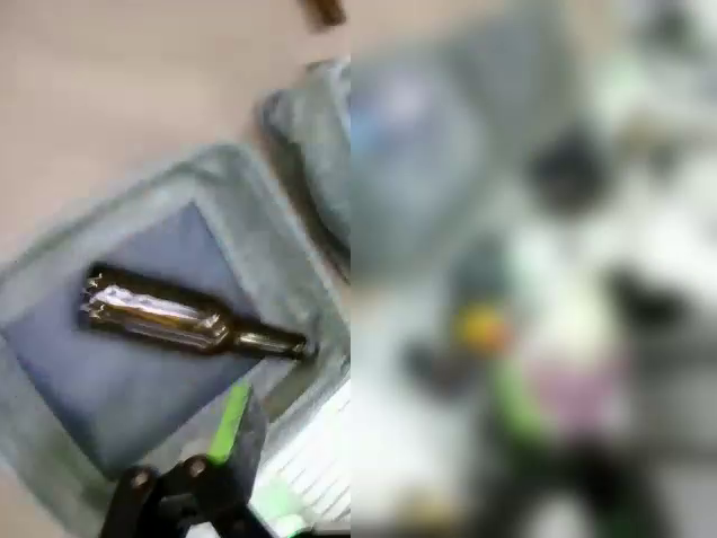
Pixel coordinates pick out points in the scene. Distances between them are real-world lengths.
Give me the direct distance from pixel (80,452) to pixel (202,469). Answer in a sentence. I'd say 0.256 m.
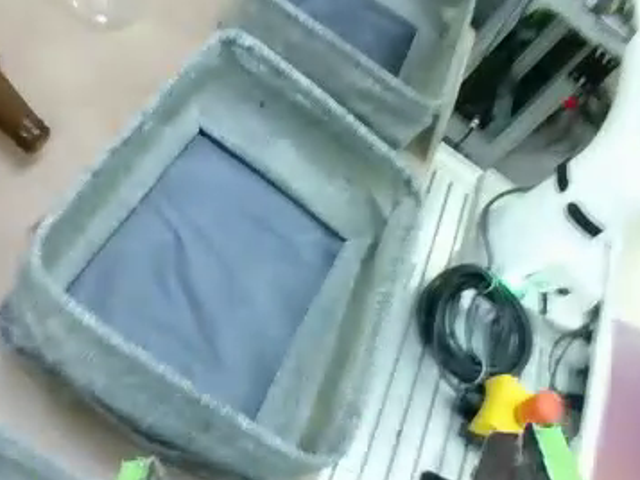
Give me the direct distance from pixel (490,437) to pixel (112,171). Answer in a sentence. I'd say 0.474 m.
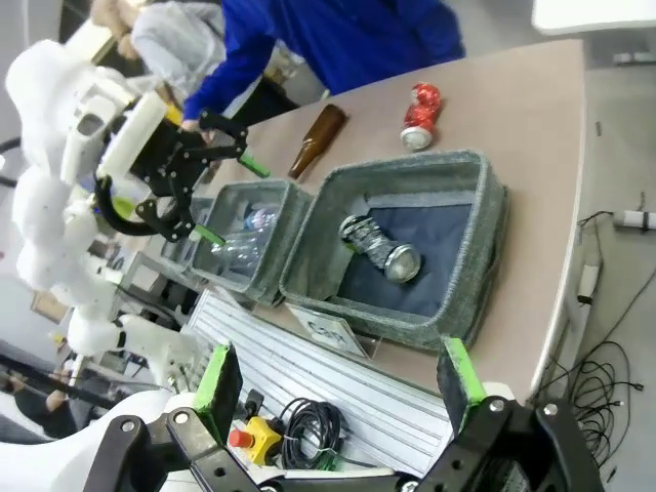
Give me the direct distance from pixel (630,113) to pixel (294,393). Answer in a sentence. I'd say 1.606 m.
